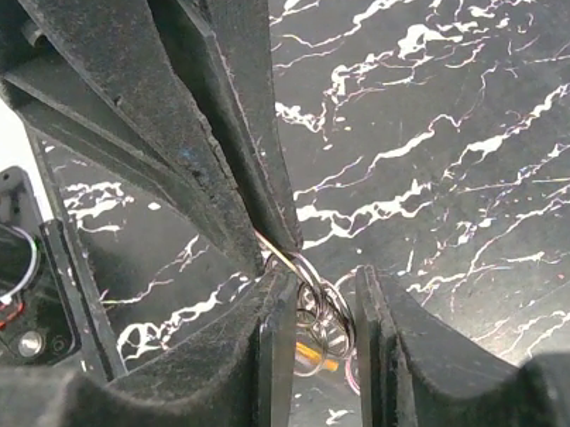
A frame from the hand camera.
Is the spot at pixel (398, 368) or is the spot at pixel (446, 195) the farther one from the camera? The spot at pixel (446, 195).
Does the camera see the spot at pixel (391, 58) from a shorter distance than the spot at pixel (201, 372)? No.
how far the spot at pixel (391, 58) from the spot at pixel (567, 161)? 0.178 meters.
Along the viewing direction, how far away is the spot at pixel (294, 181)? 0.476 meters.
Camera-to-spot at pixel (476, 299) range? 0.404 meters.
